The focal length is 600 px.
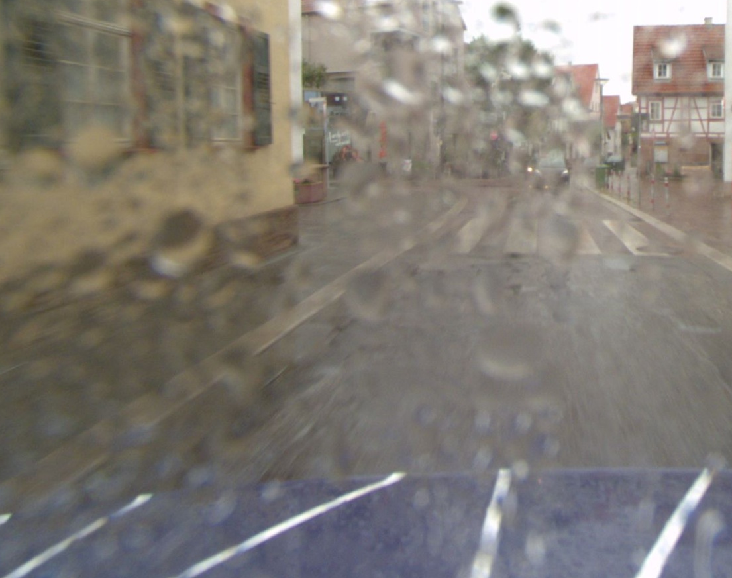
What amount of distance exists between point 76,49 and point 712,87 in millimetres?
37852

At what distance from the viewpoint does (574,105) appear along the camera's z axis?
72171 mm

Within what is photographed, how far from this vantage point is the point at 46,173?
17.2ft

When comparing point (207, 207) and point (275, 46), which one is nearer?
point (207, 207)

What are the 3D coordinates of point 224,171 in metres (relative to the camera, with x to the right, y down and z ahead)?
(-1.64, -1.46, 7.81)

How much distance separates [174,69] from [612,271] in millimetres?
5784

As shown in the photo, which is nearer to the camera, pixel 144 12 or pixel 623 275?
pixel 144 12

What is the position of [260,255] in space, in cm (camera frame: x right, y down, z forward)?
(-132, -50, 875)

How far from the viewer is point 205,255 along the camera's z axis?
738 centimetres

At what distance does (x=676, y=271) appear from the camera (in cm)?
738

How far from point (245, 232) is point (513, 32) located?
35.5 m

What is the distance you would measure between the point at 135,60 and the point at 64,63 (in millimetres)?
719

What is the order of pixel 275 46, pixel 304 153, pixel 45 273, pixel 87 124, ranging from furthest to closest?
pixel 304 153 → pixel 275 46 → pixel 87 124 → pixel 45 273

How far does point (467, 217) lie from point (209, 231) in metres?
8.92

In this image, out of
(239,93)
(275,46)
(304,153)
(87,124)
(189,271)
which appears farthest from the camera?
(304,153)

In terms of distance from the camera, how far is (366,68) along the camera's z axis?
129 feet

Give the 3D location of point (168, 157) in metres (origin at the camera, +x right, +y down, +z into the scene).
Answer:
(-1.93, -1.37, 6.64)

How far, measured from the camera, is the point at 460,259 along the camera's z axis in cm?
939

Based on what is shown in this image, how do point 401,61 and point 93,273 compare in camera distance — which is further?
point 401,61

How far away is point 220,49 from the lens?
7.93 meters

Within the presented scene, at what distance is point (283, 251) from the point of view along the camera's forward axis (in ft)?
30.9

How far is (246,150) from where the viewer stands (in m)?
8.27

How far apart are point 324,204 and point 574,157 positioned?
64265mm
